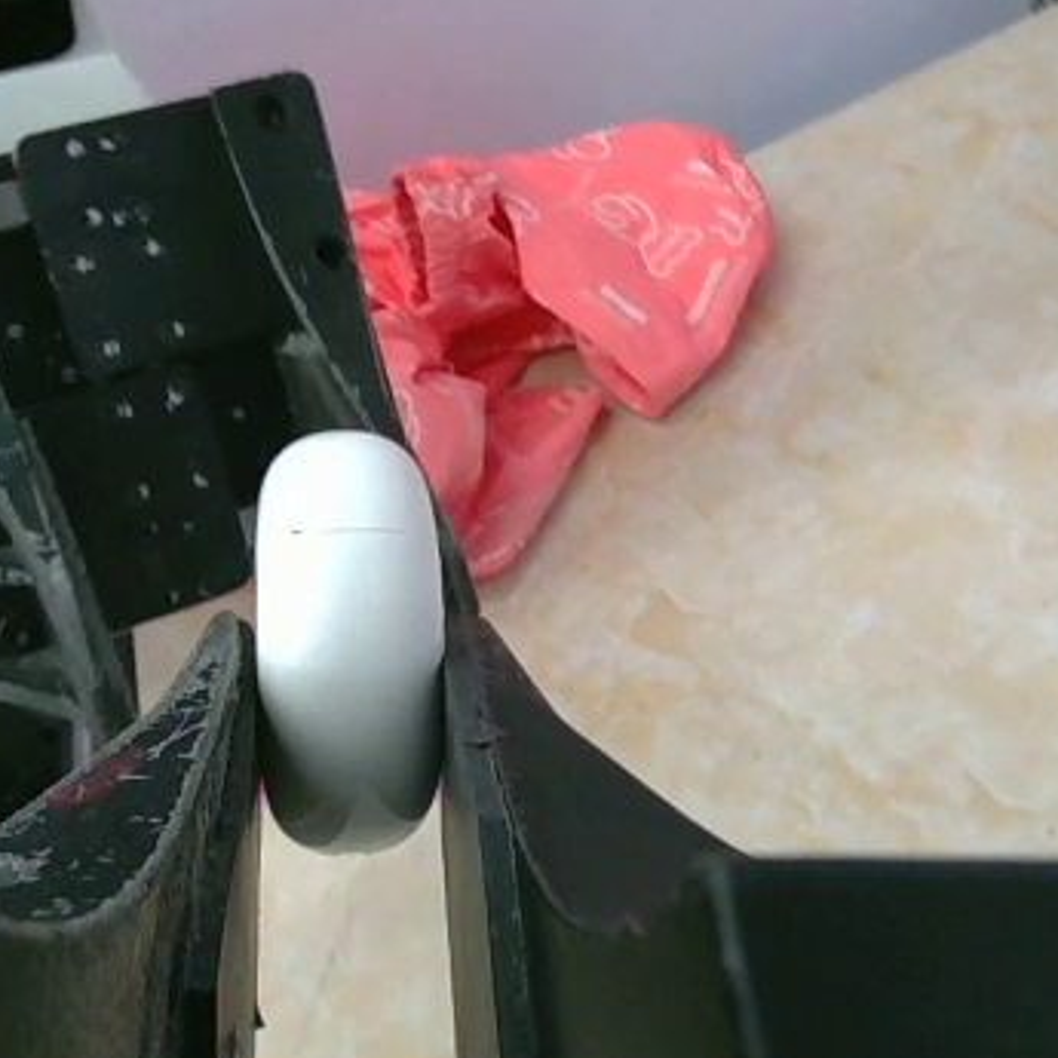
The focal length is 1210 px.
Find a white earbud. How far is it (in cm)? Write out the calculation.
Position in the image: (348, 535)
Edges: (349, 433), (349, 851)
Size in pixels = 851 − 433 = 418 px
True size ≈ 4.5 cm
Distance from the camera = focal length × true size / size in pixels = 1210 × 4.5 / 418 = 13.0 cm
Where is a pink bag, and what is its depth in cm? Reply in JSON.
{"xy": [621, 243], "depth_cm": 63.0}
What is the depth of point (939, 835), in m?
0.395
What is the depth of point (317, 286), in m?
0.224
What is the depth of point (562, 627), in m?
0.529
